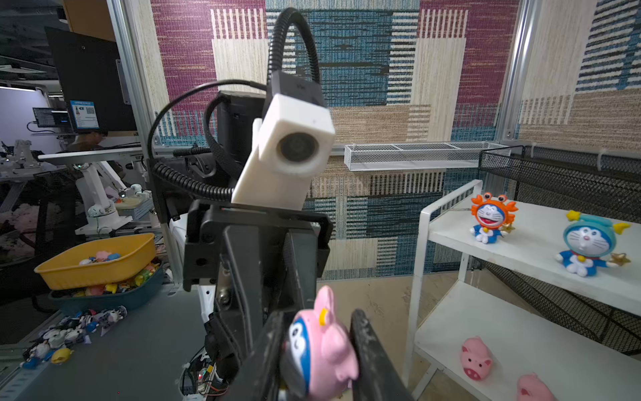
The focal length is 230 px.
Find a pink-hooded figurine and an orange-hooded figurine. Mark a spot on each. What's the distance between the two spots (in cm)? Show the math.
Pink-hooded figurine: at (324, 355), depth ≈ 7.2 cm
Orange-hooded figurine: at (490, 211), depth ≈ 23.7 cm
Offset in the image plane ≈ 18.4 cm
Depth offset = 23.7 - 7.2 = 16.5 cm
Straight-line distance = √(offset in the image plane² + depth offset²) = √(18.4² + 16.5²) = 24.7 cm
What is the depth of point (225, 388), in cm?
42.9
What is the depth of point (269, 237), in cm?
14.8
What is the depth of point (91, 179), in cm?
103.4
